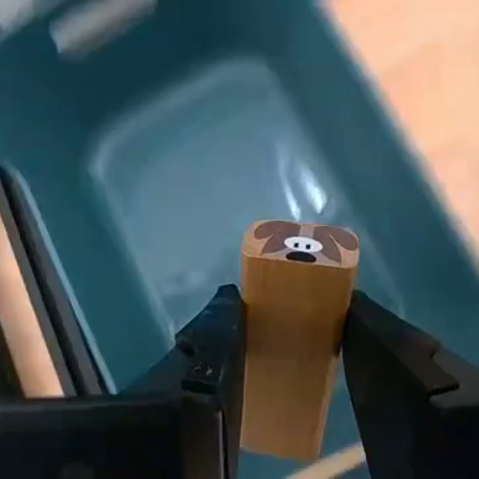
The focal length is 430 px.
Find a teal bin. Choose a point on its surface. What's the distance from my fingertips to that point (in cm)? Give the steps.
Where the fingertips would meet: pixel (297, 319), depth ≈ 11.0 cm
Teal bin: pixel (193, 127), depth ≈ 24.1 cm
Forward = object depth - fingertip depth = 24.1 - 11.0 = 13.1 cm
Right of the fingertips ≈ -4.6 cm
Down from the fingertips ≈ -8.5 cm
Straight-line distance = sqrt(forward^2 + right^2 + down^2) = sqrt(13.1^2 + (-4.6)^2 + (-8.5)^2) = 16.3 cm
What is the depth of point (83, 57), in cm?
20.6
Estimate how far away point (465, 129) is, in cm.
22.1
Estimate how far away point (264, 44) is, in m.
0.226
